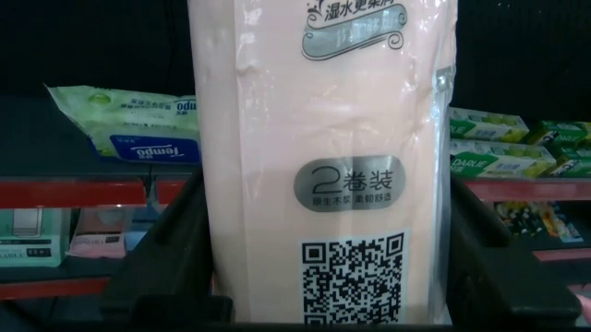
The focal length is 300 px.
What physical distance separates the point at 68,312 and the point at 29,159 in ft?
2.517

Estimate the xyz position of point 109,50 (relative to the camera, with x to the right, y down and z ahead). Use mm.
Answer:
(-324, -205, 530)

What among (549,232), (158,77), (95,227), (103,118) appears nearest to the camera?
(103,118)

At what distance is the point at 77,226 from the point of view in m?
0.699

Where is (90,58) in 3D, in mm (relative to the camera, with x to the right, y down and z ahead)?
(-352, -187, 521)

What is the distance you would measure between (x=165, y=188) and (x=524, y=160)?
565mm

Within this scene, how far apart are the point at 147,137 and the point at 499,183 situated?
56.6cm

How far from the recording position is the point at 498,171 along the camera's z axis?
514 mm

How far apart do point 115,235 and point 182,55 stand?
1.464 ft

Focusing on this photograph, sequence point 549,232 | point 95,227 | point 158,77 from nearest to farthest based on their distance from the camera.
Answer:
point 158,77 → point 95,227 → point 549,232

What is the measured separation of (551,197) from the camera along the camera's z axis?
0.565 m

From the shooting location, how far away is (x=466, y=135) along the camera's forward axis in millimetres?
537

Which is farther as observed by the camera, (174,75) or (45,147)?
(174,75)

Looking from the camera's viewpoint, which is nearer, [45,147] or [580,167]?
[45,147]

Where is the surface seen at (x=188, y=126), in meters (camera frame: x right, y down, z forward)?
(-0.119, -0.045, 0.343)

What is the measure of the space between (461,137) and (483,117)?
58mm

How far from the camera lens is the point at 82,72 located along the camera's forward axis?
509 millimetres

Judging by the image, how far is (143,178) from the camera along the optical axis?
0.390 metres

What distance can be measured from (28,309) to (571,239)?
1.677m

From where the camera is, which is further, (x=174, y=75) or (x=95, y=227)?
(x=95, y=227)

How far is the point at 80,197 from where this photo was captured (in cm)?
39.1

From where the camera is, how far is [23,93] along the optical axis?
1.459ft

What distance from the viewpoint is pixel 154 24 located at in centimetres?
51.7
